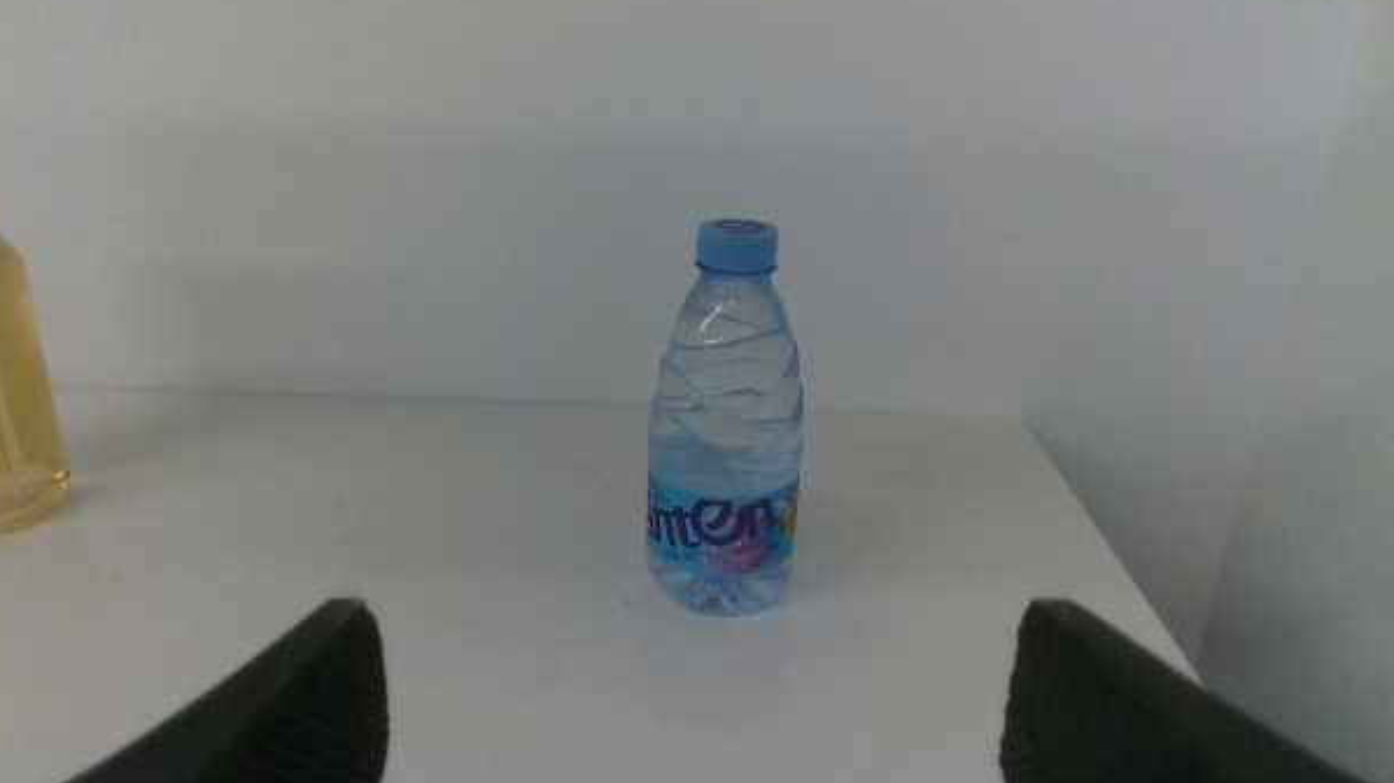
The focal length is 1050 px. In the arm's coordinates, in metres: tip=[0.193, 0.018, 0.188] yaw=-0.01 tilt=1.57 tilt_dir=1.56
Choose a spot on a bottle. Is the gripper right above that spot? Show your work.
Bottle: pixel (728, 401)
Where the gripper would land: below the picture
Gap right in the picture: about 0.027 m
Gap up in the picture: about 0.299 m
Picture right, in the arm's axes = (cos(yaw), sin(yaw)) = (cos(-0.01), sin(-0.01)) = (1.000, -0.010)
Picture up, in the arm's axes = (-sin(yaw), cos(yaw)) = (0.010, 1.000)
Move = gap right * picture right + gap up * picture up = 0.027 * (1.000, -0.010) + 0.299 * (0.010, 1.000) = (0.030, 0.299) m
Target = tip + move = (0.193, 0.018) + (0.030, 0.299) = (0.223, 0.317) m
Length of the move = sqrt(0.030^2 + 0.299^2) = 0.301 m
Lined up (within 0.02 m)? 0.301 >= 0.02, so no
